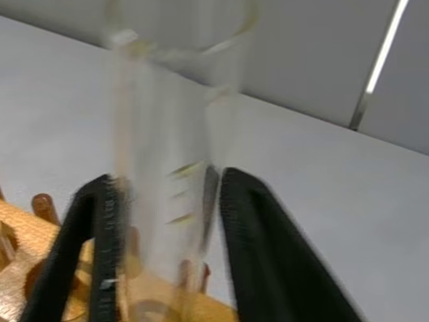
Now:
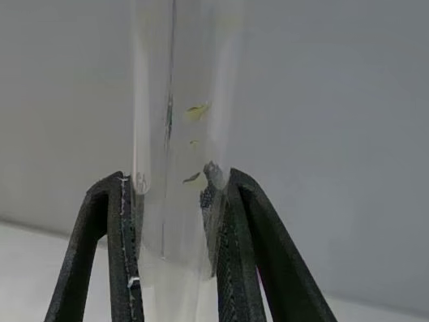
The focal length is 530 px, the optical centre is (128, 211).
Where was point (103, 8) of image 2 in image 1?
out of view
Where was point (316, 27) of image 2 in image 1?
out of view
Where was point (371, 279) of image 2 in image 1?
out of view
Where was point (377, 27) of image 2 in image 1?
out of view
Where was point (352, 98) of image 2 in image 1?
out of view
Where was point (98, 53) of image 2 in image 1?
out of view
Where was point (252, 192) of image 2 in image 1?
on the gripper
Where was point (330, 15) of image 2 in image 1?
out of view
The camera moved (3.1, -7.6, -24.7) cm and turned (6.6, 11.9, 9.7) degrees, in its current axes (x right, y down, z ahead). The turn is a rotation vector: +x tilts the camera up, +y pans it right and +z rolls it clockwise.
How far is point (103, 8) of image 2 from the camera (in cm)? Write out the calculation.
Match in image 1: out of view, so can't triangulate
Depth by eye ≈ 38.8 cm
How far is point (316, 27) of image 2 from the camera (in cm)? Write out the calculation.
Match in image 1: out of view, so can't triangulate
Depth by eye ≈ 35.3 cm
